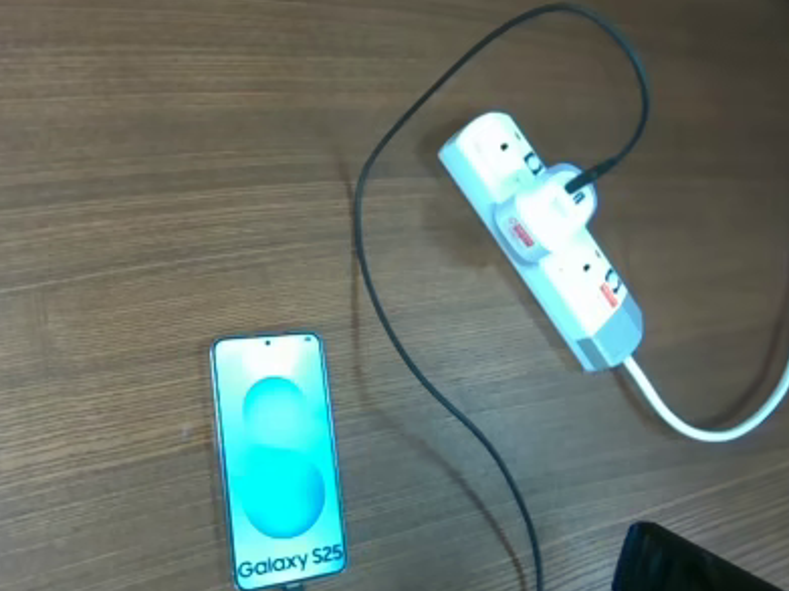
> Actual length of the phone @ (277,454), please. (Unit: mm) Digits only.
145
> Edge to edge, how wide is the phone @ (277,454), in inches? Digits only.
2.8
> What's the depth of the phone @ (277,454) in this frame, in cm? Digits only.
38.8
